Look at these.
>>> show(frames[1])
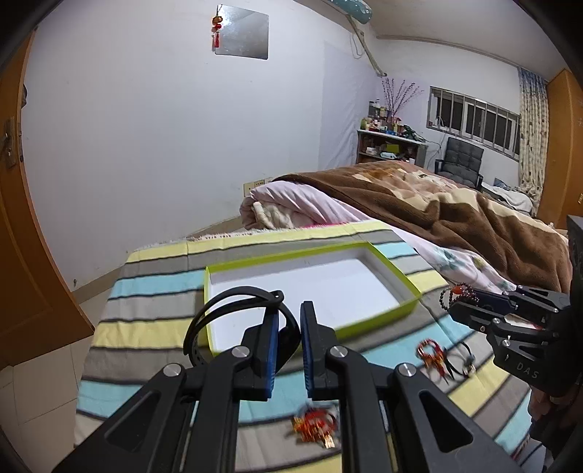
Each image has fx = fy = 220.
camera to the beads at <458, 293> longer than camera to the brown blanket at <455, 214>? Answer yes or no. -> no
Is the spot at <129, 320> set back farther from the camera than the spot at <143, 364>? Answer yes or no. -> yes
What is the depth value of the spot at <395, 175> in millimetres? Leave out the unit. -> 1077
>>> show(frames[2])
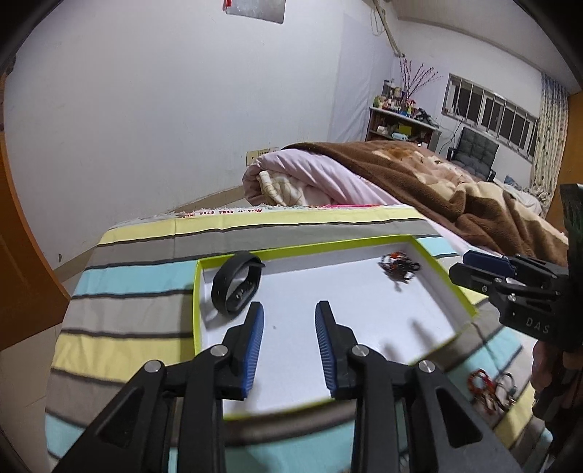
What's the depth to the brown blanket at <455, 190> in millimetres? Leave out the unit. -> 564
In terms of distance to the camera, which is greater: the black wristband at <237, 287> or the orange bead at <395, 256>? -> orange bead
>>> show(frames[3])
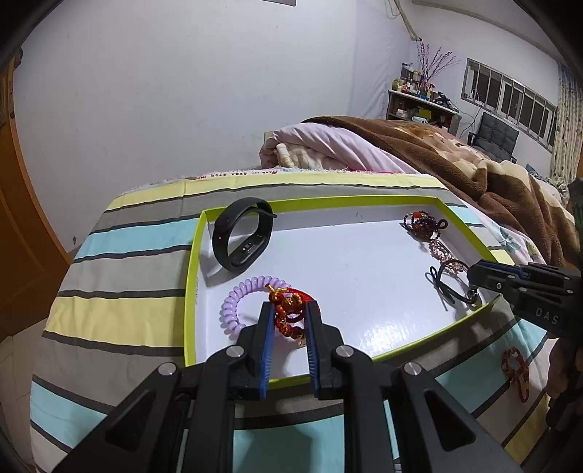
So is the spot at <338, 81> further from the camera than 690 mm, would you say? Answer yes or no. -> yes
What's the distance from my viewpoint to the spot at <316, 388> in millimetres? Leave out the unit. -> 62
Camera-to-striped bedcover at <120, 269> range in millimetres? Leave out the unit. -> 175
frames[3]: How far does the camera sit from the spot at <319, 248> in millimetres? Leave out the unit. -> 206
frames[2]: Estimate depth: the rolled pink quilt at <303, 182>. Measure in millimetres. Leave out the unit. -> 578
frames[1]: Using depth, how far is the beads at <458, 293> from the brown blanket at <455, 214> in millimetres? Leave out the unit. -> 612
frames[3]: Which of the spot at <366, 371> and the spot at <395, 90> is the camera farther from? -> spot at <395, 90>
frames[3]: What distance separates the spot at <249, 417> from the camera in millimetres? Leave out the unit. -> 103
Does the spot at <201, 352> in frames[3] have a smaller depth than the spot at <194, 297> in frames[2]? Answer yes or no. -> yes
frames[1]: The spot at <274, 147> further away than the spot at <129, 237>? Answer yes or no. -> yes
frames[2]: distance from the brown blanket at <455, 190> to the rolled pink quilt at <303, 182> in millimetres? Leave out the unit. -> 511
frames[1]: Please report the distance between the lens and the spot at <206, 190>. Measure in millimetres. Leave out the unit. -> 1266
